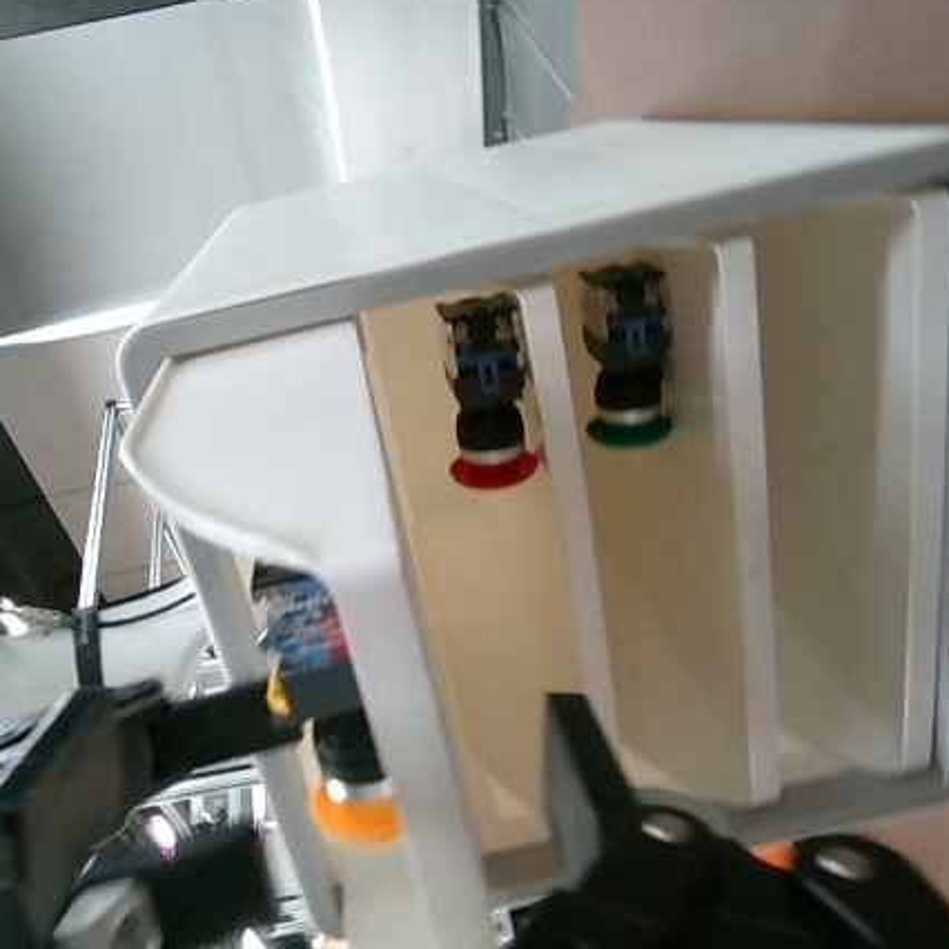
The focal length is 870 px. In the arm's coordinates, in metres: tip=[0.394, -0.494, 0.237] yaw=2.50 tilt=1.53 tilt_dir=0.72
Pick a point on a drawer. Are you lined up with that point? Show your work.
Drawer: at (907, 439)
Where the gripper would land if lowered vertically: right of the image
Offset right in the image ≈ -0.034 m
Offset up in the image ≈ -0.154 m
Image right, in the arm's axes = (cos(yaw), sin(yaw)) = (cos(2.50), sin(2.50)) = (-0.801, 0.598)
Image up, in the arm's axes = (-sin(yaw), cos(yaw)) = (-0.598, -0.801)
Move = offset right × image right + offset up × image up = -0.034 × (-0.801, 0.598) + (-0.154) × (-0.598, -0.801) = (0.119, 0.103) m
Target = tip + move = (0.394, -0.494) + (0.119, 0.103) = (0.513, -0.391) m
Distance to move = √(0.119² + 0.103²) = 0.157 m
Lined up (within 0.02 m)? 0.157 ≥ 0.02, so no
